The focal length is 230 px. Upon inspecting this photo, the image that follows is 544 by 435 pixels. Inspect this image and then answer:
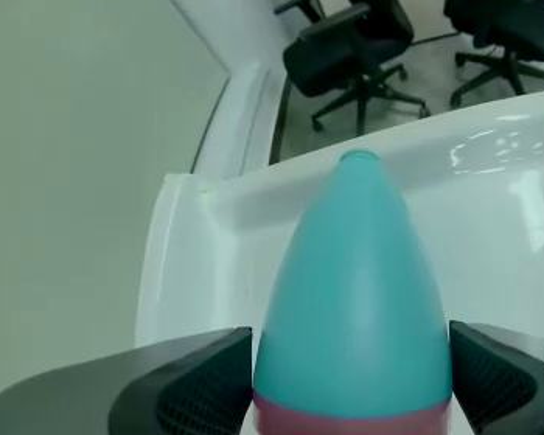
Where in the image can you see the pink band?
[352,429]

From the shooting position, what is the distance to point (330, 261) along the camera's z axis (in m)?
0.092

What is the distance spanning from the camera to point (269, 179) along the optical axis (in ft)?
0.651

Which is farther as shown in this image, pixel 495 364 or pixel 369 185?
pixel 369 185

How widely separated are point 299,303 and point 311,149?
4.466 feet

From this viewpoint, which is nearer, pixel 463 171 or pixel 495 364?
pixel 495 364

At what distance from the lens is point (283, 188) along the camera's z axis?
0.635 ft

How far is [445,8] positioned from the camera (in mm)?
599

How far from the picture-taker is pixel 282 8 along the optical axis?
0.974 metres

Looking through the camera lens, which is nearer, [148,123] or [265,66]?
[148,123]

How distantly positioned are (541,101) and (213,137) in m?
1.279

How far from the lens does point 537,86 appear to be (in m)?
0.611

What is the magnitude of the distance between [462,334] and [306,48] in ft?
4.015

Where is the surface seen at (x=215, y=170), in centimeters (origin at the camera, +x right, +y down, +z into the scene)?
(-26.0, -21.0, 109.5)

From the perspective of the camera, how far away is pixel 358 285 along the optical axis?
0.265 feet

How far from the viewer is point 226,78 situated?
1442 millimetres

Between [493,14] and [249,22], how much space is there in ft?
4.701

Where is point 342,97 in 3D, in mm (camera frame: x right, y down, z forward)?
(370, -698, 1216)
